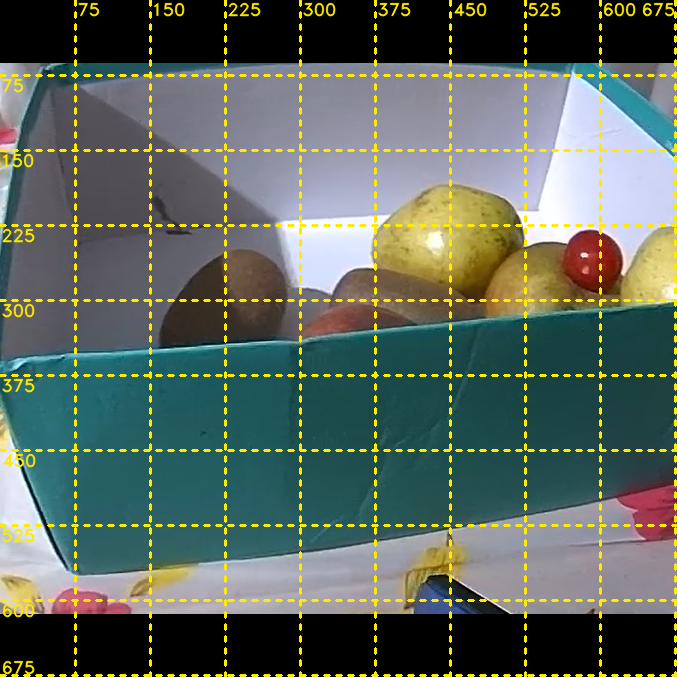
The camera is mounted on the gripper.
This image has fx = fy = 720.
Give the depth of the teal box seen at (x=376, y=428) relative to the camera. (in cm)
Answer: 20.7
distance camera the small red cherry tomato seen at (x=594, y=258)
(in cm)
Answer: 28.0
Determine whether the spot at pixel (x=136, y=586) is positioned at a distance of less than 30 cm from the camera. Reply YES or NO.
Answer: YES
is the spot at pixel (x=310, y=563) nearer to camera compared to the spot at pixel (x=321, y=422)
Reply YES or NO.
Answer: NO
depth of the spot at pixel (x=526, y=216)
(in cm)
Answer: 43.0
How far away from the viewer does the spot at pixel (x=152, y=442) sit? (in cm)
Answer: 18.9
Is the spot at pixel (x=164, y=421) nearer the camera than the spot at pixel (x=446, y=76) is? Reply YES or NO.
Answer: YES
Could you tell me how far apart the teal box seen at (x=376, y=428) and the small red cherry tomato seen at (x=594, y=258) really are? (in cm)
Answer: 13.3
